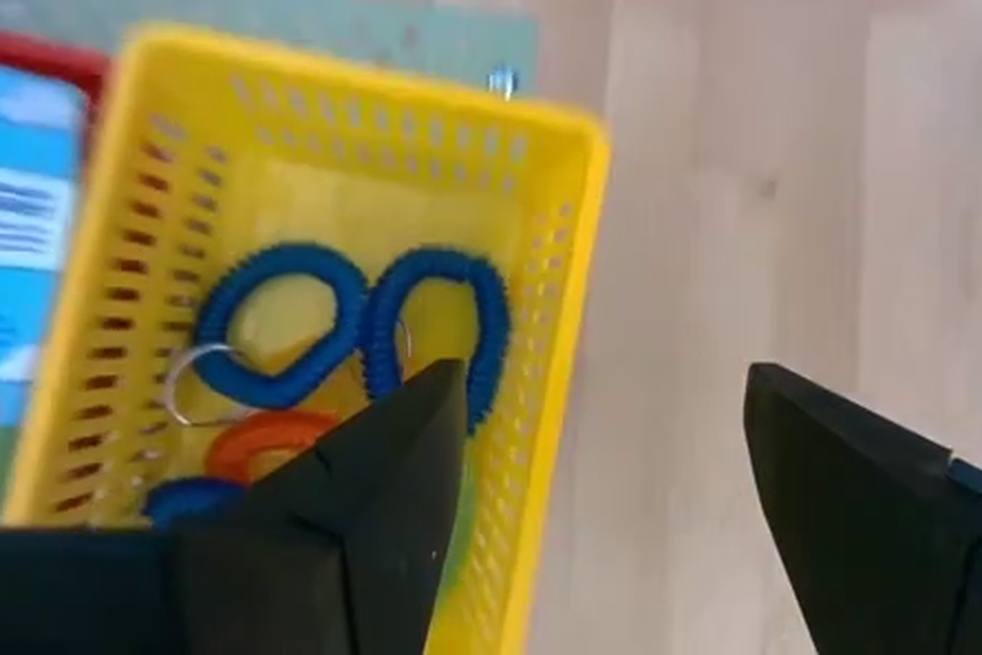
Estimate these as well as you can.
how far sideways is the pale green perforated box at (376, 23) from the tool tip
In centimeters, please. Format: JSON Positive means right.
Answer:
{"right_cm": -9.1}
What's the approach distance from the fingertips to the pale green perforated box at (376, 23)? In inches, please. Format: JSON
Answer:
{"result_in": 11.2}
